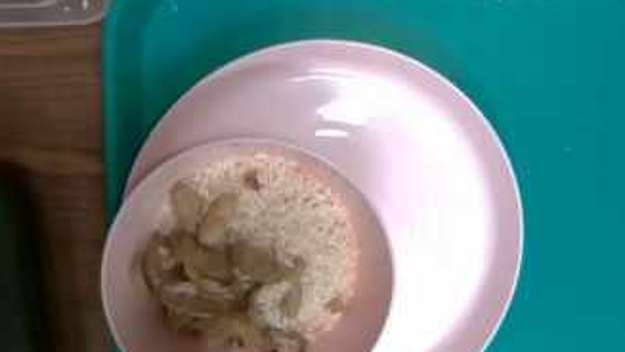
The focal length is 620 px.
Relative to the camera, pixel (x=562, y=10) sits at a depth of 29.7 centimeters.
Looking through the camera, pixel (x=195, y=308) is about 27.4 centimeters away.
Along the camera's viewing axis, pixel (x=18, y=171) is 29.2 centimeters out.
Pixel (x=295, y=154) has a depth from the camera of 27.5 centimeters.
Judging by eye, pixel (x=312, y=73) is 28.4 centimeters from the camera.
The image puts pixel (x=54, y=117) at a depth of 29.0 centimeters.
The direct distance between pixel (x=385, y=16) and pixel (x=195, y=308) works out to 15.9 centimeters.
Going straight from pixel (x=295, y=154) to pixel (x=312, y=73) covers 3.9 centimeters.
